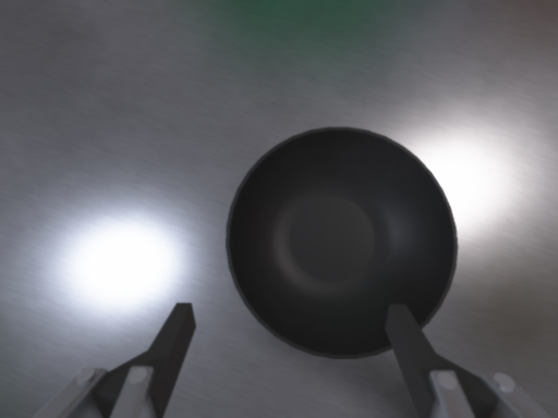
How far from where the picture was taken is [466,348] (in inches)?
10.16

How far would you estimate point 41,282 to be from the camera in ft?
0.88

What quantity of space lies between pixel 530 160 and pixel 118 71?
16.35 inches

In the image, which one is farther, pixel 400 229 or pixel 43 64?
pixel 43 64

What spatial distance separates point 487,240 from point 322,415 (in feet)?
0.71

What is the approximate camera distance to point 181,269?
0.27m

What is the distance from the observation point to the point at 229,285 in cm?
26.7

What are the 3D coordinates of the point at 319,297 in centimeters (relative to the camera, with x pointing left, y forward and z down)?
(-3.6, 25.7, 7.9)

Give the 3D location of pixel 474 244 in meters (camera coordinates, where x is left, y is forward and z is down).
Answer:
(-0.182, 0.270, 0.033)

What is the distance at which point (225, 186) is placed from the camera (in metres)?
0.28

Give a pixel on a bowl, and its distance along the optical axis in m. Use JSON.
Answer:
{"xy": [340, 241], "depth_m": 0.267}

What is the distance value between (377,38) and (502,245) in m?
0.24

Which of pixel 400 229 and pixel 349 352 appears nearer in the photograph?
pixel 349 352

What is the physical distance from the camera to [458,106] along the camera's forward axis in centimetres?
28.7

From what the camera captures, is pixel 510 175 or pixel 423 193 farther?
pixel 510 175

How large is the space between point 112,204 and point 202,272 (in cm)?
10.9

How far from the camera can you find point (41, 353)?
0.26 meters

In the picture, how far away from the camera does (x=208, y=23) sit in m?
0.30
